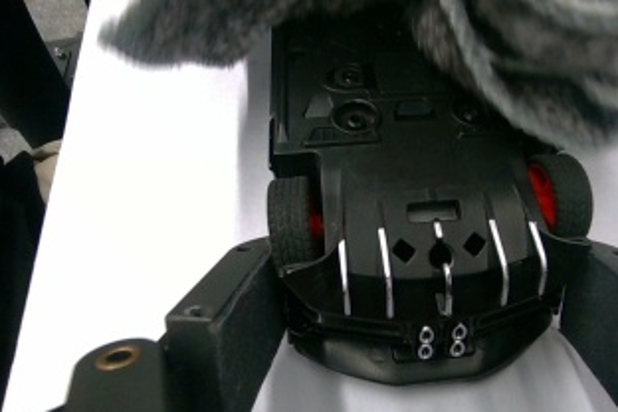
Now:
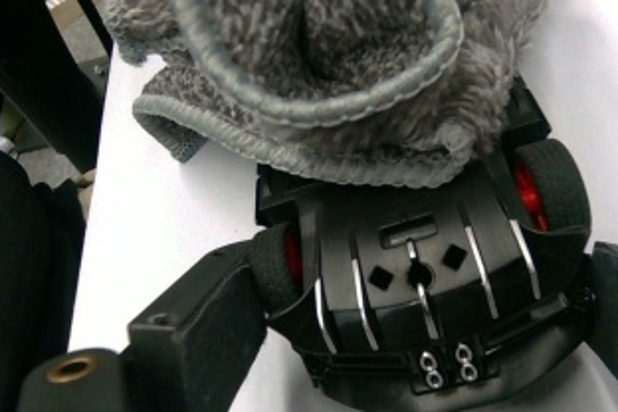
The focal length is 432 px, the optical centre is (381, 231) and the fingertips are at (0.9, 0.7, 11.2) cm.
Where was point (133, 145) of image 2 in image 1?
[107, 105]
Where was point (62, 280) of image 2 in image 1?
[12, 252]
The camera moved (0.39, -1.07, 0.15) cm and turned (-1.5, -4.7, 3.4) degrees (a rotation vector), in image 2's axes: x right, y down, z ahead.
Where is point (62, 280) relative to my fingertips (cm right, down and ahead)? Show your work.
Same point in image 1: (12, 252)
Lens distortion: small
Without the rotation = (12, 252) rotated by (1.5, 4.7, -3.4) degrees = (71, 259)
Parallax in y = 259 - 280 = -21 px
Pixels from centre = 259 - 231 = 28 px
Depth = (focal length · move down - pixels from centre · move ahead) / parallax = (432 · (-1.07) - 28 · 0.15) / (-21) = (-462.24 - 4.2) / (-21) = -466.44 / (-21) = 22.2 cm
Right of the camera ≈ -16.6 cm
Down from the camera ≈ 2.5 cm
From the fingertips = (right, down, depth) - fingertips = (-16.6, 2.5, 22.2) - (0.9, 0.7, 11.2) = (-17.5, 1.8, 11.0) cm
Between the fingers? no
